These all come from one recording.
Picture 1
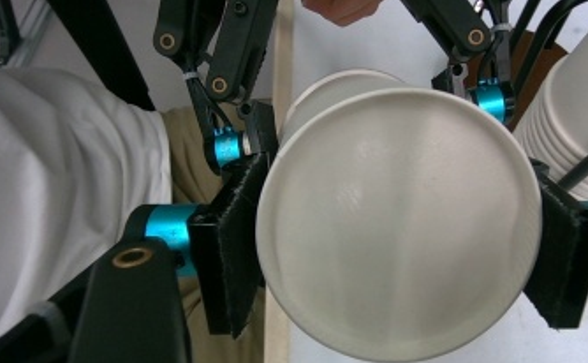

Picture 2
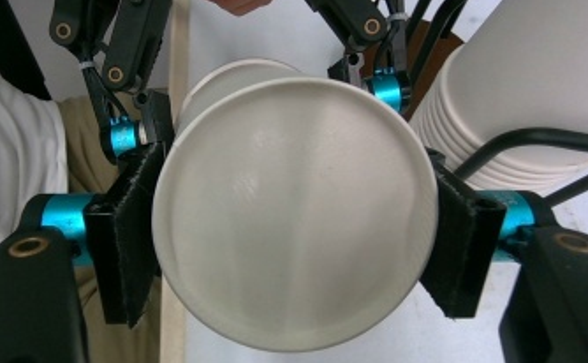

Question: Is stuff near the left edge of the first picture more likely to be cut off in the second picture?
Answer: yes

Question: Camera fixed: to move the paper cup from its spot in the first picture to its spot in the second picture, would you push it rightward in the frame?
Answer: no

